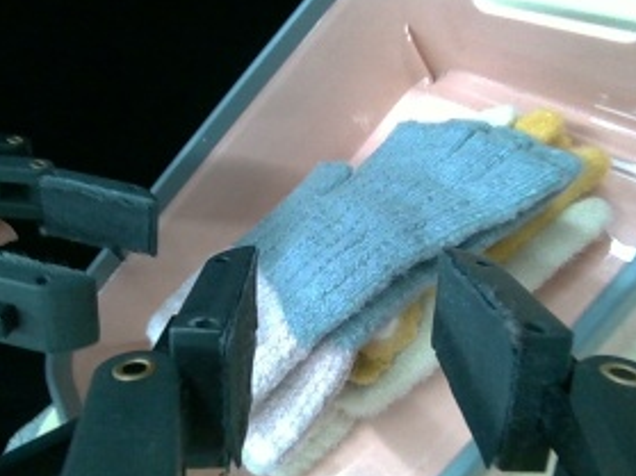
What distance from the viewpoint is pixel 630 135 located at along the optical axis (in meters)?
0.219

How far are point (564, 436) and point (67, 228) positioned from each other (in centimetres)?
16.0

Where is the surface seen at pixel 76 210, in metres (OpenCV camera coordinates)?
(-0.082, -0.009, 0.165)

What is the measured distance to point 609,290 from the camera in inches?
4.72

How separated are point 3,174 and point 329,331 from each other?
120mm

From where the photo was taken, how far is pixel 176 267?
0.887 feet

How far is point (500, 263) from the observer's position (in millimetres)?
197

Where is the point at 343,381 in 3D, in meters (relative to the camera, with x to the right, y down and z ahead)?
(0.008, 0.049, 0.168)

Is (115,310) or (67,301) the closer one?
(67,301)

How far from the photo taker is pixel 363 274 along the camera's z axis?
0.157m

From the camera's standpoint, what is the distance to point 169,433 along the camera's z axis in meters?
0.055

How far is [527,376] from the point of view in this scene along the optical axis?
0.071m

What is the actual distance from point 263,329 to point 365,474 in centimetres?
10.0

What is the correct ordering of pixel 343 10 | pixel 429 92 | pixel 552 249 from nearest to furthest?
1. pixel 552 249
2. pixel 343 10
3. pixel 429 92

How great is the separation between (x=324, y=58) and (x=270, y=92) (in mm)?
34

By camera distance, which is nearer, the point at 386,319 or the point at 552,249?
the point at 386,319

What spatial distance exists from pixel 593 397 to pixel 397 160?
0.156 m

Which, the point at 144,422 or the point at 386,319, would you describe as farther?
the point at 386,319

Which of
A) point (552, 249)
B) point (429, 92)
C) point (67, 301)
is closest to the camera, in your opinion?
point (67, 301)

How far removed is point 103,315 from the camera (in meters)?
0.255

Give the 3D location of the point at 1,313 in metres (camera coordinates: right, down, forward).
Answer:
(-0.076, 0.018, 0.115)

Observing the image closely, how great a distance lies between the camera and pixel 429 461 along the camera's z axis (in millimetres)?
206
